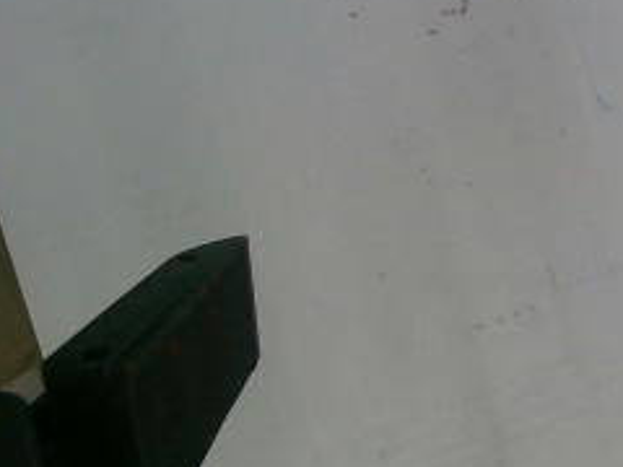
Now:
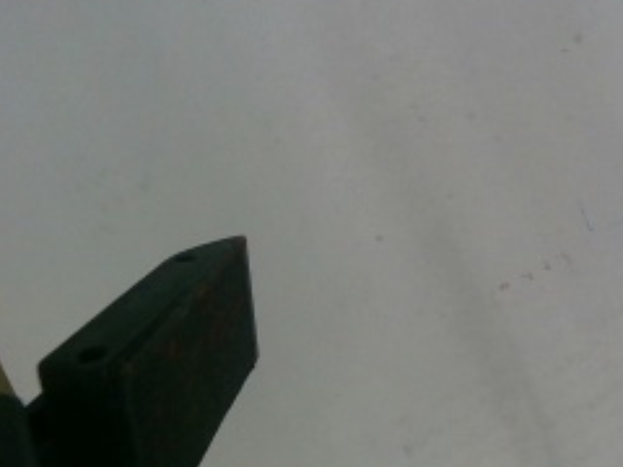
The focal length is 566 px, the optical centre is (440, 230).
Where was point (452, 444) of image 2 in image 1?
[422, 455]
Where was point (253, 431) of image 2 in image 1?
[253, 428]
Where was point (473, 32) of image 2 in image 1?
[479, 116]
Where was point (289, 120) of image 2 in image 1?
[319, 169]
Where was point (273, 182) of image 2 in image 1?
[299, 219]
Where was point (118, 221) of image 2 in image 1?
[162, 236]
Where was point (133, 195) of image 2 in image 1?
[178, 216]
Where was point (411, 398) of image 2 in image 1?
[392, 412]
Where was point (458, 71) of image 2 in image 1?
[463, 146]
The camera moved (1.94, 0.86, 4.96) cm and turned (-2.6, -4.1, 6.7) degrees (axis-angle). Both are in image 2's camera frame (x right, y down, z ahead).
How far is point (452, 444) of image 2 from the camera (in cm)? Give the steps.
In image 1: (422, 455)
Lens distortion: small
Corrected for the turn = (422, 455) rotated by (2.6, 4.1, -6.7) degrees = (487, 424)
Disparity in x = 487 - 452 = 35 px
Pixels from centre = 487 - 440 = 47 px
Depth = (focal length * move right - pixels from centre * move ahead) / disparity = (566 * 1.94 - 47 * 4.96) / 35 = (1098.04 - 233.12) / 35 = 864.92 / 35 = 24.7 cm
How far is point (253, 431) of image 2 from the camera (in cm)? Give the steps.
In image 1: (253, 428)
Lens distortion: small
Corrected for the turn = (253, 428) rotated by (2.6, 4.1, -6.7) degrees = (321, 414)
Disparity in x = 321 - 253 = 68 px
Pixels from centre = 321 - 440 = -119 px
Depth = (focal length * move right - pixels from centre * move ahead) / disparity = (566 * 1.94 - (-119) * 4.96) / 68 = (1098.04 - (-590.24)) / 68 = 1688.28 / 68 = 24.8 cm
